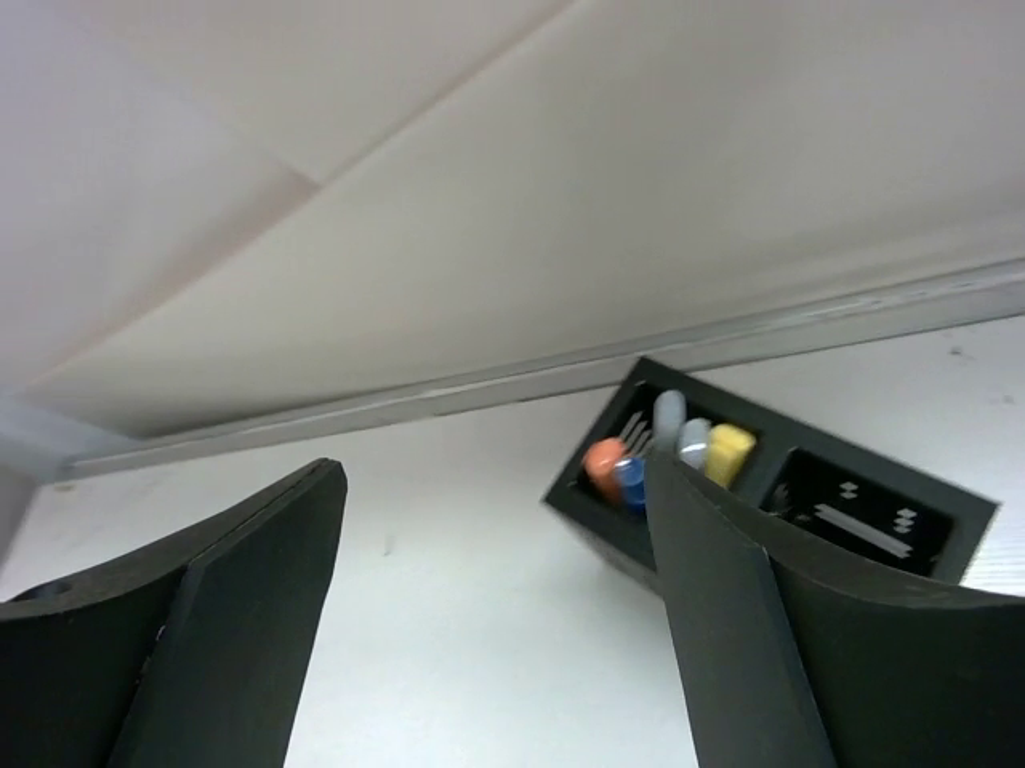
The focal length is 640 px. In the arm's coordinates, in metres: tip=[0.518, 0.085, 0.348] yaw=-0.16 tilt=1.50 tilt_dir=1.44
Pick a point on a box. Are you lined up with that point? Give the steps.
Box: at (590, 519)
Spot straight below the gripper: (704, 694)
Gap right in the picture ≈ -0.028 m
Gap up in the picture ≈ 0.068 m
Picture right, in the arm's axes = (cos(yaw), sin(yaw)) = (cos(-0.16), sin(-0.16)) = (0.987, -0.159)
Picture up, in the arm's axes = (-sin(yaw), cos(yaw)) = (0.159, 0.987)
Move = gap right · picture right + gap up · picture up = -0.028 · (0.987, -0.159) + 0.068 · (0.159, 0.987) = (-0.017, 0.072) m
Target = tip + move = (0.518, 0.085) + (-0.017, 0.072) = (0.501, 0.157) m
Distance to move = √((-0.017)² + 0.072²) = 0.074 m
Lined up (within 0.02 m)? 0.074 ≥ 0.02, so no
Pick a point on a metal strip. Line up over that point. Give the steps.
Metal strip: at (481, 392)
Spot straight below the gripper: (704, 694)
Gap right in the picture ≈ -0.156 m
Gap up in the picture ≈ 0.270 m
Picture right, in the arm's axes = (cos(yaw), sin(yaw)) = (cos(-0.16), sin(-0.16)) = (0.987, -0.159)
Picture up, in the arm's axes = (-sin(yaw), cos(yaw)) = (0.159, 0.987)
Move = gap right · picture right + gap up · picture up = -0.156 · (0.987, -0.159) + 0.270 · (0.159, 0.987) = (-0.111, 0.291) m
Target = tip + move = (0.518, 0.085) + (-0.111, 0.291) = (0.407, 0.376) m
Distance to move = √((-0.111)² + 0.291²) = 0.311 m
Lined up already (within 0.02 m)? 0.311 ≥ 0.02, so no
